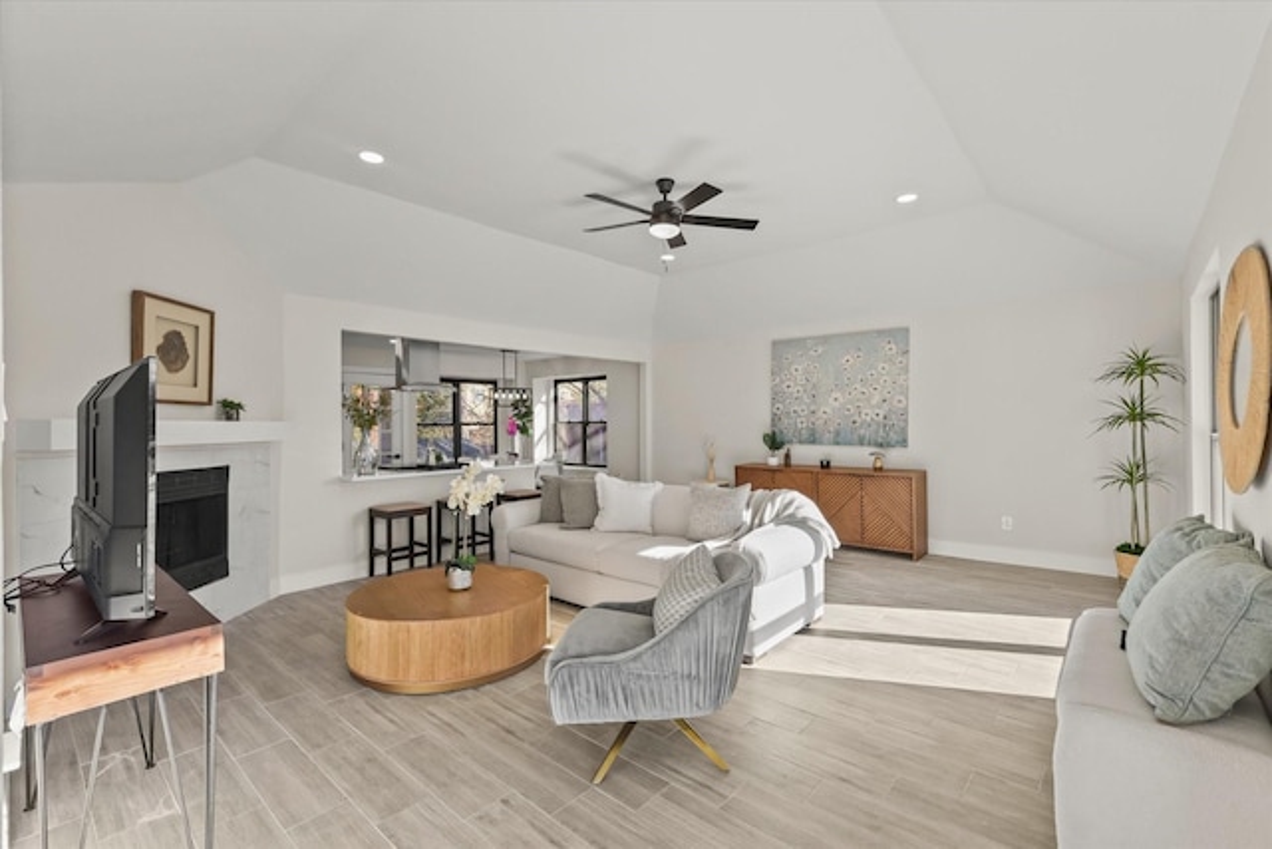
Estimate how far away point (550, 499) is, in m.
5.102
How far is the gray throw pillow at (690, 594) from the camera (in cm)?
256.1
